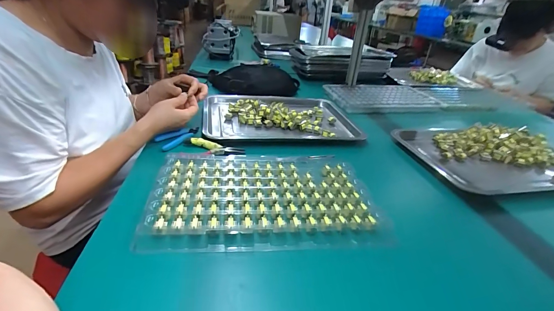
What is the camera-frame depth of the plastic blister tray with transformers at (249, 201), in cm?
46.2
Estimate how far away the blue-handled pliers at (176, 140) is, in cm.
61.5
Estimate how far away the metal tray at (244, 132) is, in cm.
76.6
